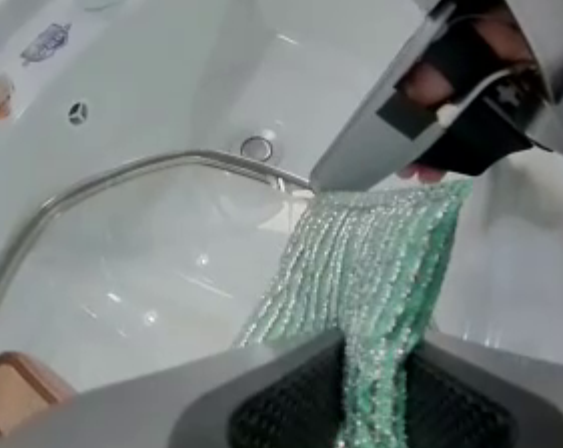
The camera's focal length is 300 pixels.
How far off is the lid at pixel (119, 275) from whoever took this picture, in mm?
263

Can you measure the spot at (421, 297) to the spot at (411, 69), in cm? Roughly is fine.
8

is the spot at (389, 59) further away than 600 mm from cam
No

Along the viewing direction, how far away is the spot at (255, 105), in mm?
349

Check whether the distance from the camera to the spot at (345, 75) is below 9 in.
No

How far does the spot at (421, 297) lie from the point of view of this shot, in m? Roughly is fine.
0.09

